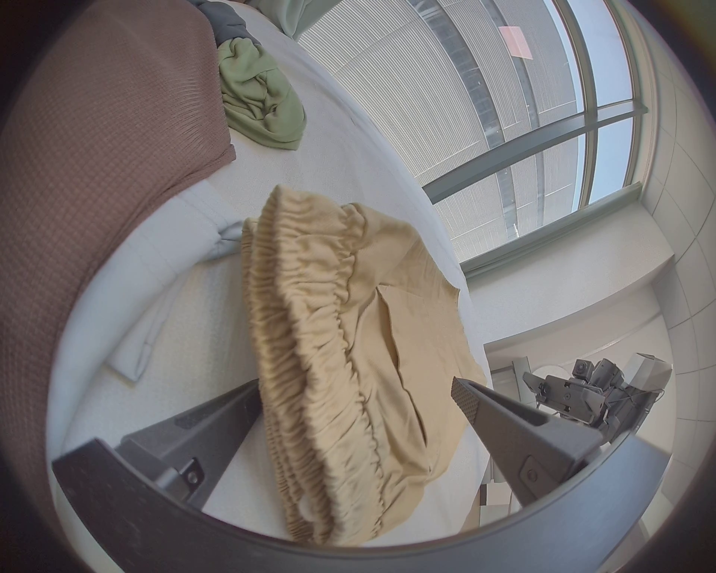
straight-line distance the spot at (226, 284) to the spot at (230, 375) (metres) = 0.041
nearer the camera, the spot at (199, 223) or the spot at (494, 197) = spot at (199, 223)
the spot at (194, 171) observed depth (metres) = 0.065
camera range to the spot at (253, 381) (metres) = 0.074
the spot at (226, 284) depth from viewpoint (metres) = 0.080
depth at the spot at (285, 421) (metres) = 0.049
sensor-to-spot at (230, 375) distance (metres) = 0.068
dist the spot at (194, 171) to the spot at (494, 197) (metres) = 1.870
